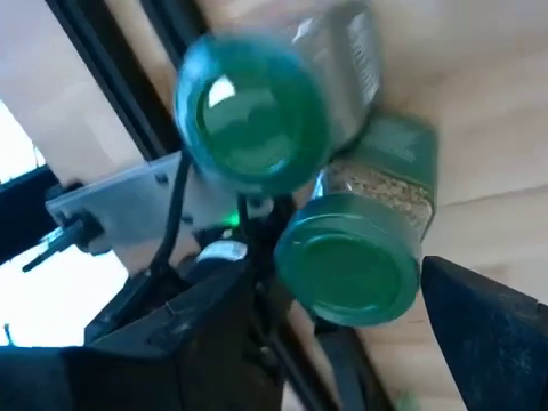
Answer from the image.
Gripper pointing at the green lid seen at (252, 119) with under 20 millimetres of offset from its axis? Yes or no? No
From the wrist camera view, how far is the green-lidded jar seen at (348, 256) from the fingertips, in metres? 0.007 metres
